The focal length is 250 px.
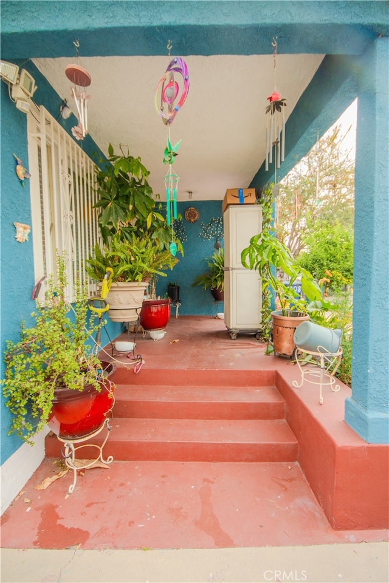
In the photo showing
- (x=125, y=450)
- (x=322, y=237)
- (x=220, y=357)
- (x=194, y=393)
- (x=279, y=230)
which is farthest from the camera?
(x=279, y=230)

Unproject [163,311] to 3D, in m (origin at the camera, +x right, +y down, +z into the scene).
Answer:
(-0.40, 0.25, 3.23)

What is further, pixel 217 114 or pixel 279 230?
pixel 279 230

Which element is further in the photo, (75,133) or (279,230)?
(279,230)

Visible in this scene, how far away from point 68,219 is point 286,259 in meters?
2.11

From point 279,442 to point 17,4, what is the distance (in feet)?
9.31

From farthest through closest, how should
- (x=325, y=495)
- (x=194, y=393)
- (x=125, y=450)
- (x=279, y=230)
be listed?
(x=279, y=230)
(x=194, y=393)
(x=125, y=450)
(x=325, y=495)

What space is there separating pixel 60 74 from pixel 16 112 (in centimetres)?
60

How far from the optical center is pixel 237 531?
1.29 meters

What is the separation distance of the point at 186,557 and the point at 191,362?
1.44m

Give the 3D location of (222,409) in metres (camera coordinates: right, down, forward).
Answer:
(0.22, 0.93, 2.02)

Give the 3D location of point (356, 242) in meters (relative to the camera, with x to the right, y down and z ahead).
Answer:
(0.91, -0.28, 1.43)

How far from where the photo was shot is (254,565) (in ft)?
3.75

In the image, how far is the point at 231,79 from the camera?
198 cm

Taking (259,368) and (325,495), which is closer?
(325,495)

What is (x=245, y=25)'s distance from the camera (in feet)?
3.96

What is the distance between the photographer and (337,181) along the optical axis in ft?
21.3

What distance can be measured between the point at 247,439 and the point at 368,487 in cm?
71

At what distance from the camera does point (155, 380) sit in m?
2.30

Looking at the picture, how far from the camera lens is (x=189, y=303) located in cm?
557

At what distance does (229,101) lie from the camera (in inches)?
88.2

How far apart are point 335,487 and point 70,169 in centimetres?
303

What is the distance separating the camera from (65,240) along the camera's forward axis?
89.4 inches
